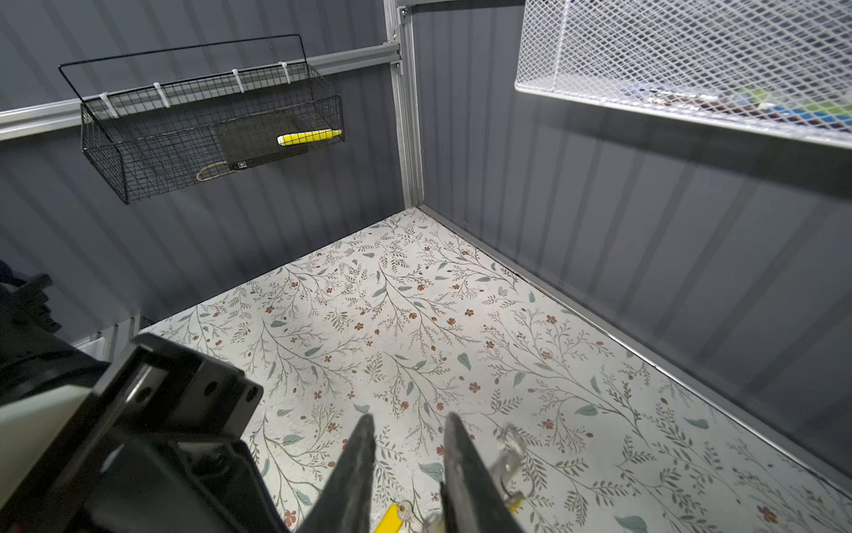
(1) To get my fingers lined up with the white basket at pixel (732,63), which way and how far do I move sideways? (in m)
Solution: Just about 0.261 m right.
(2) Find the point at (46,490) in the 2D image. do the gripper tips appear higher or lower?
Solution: The gripper tips are higher in the 2D image.
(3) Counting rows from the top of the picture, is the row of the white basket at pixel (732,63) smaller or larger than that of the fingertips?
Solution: The row number is smaller for the white basket at pixel (732,63).
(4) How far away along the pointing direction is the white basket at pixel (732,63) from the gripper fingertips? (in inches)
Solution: 8.5 in.
